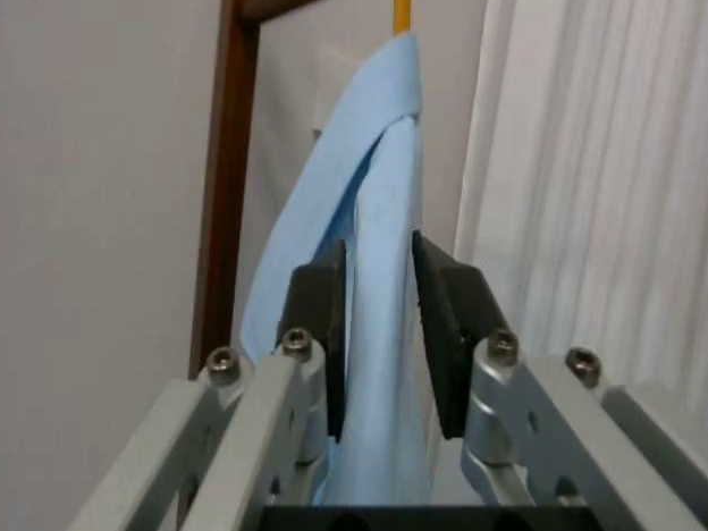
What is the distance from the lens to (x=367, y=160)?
0.137 metres

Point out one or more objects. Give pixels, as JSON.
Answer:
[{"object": "yellow hanger", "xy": [401, 10]}, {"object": "wooden rack", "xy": [229, 165]}, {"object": "blue shirt", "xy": [370, 177]}]

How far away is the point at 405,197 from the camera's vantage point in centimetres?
12.6

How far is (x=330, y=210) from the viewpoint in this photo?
0.476ft

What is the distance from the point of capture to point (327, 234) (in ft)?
0.491

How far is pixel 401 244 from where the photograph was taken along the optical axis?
0.124 metres

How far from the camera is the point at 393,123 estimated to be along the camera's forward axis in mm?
133

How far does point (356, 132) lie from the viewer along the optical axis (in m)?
0.138
